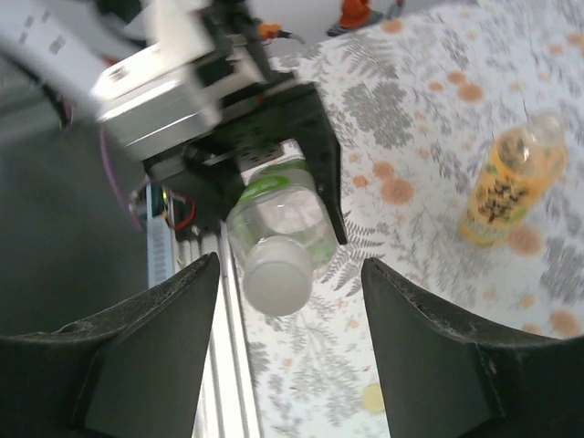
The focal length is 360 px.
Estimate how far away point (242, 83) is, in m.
0.183
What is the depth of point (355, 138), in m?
0.581
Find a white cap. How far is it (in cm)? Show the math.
Location: (278, 265)
Edges: (277, 236), (277, 316)
Size in the image = 316 - 236 = 80 px
Real size ~ 3.6 cm
Distance from the camera = focal length * real size / size in the image = 360 * 3.6 / 80 = 16.2 cm
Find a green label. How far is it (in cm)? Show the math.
Location: (266, 184)
Edges: (242, 194), (285, 178)
Size in the image = sqrt((285 - 242)**2 + (194 - 178)**2) = 46 px
Real size ~ 2.9 cm
Distance from the camera = focal length * real size / size in the image = 360 * 2.9 / 46 = 22.7 cm
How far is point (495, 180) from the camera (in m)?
0.345
